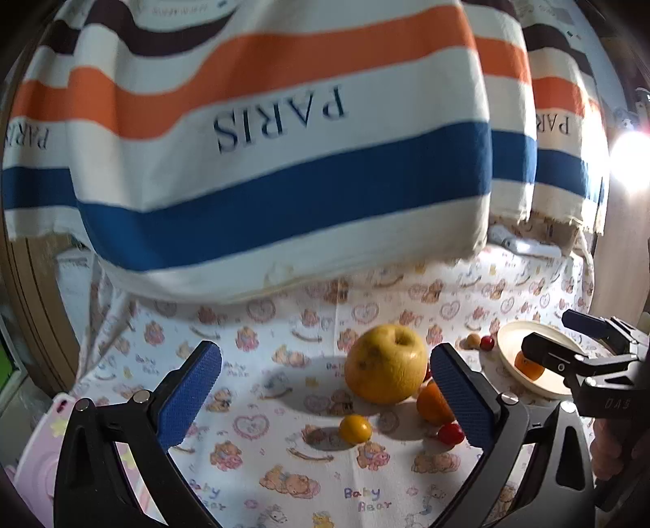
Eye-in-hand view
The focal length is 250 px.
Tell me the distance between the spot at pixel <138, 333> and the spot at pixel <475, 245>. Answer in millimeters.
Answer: 400 mm
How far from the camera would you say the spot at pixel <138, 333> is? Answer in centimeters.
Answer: 26.4 cm
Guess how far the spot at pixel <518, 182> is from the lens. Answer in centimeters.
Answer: 21.9 cm
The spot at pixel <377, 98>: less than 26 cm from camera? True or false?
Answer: true
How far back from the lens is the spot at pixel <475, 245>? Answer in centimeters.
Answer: 17.8 cm
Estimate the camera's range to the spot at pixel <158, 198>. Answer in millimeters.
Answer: 187 mm
